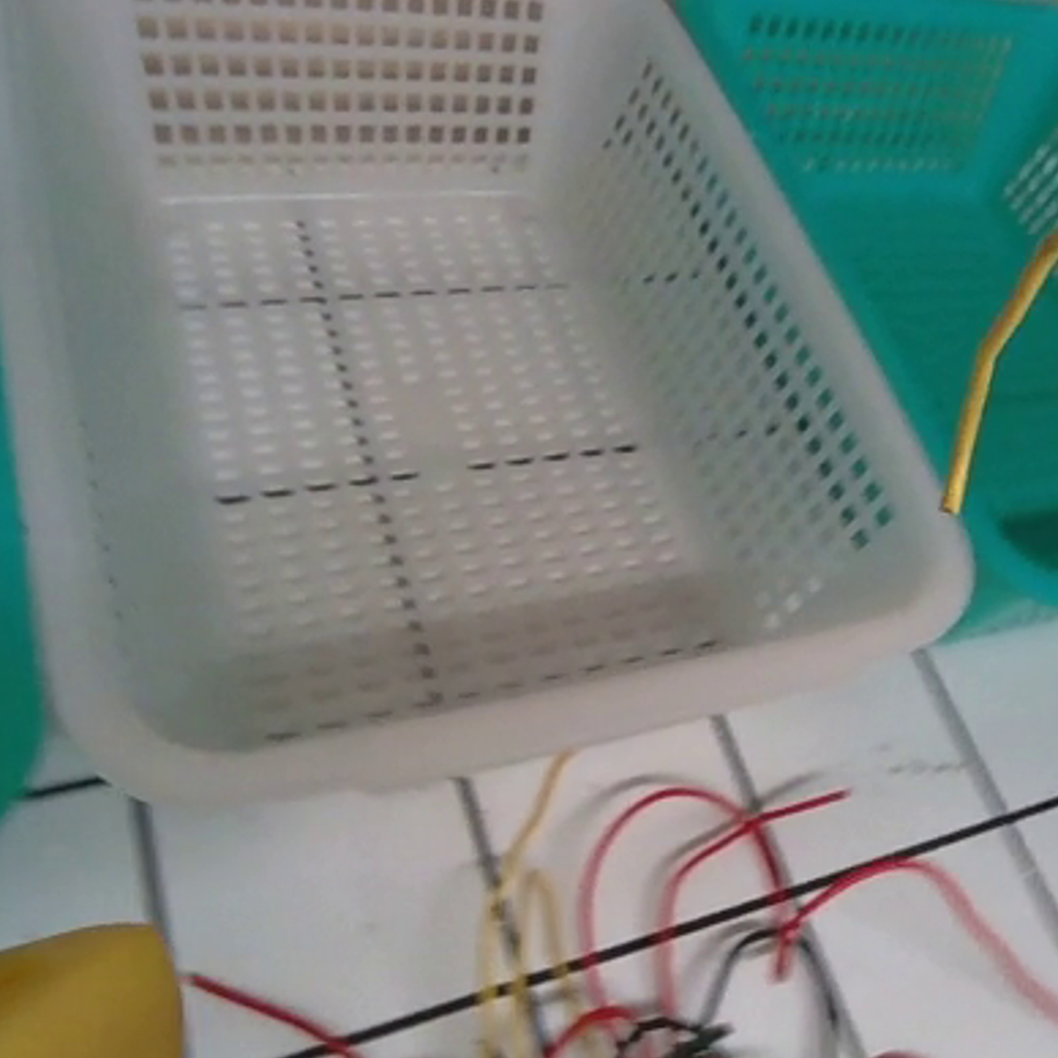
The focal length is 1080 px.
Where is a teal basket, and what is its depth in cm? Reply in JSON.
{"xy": [931, 126], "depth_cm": 60.7}
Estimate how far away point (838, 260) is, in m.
0.411
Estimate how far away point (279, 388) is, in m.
0.429
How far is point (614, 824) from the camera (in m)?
0.372
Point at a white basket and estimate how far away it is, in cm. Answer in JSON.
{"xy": [464, 434], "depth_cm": 44.4}
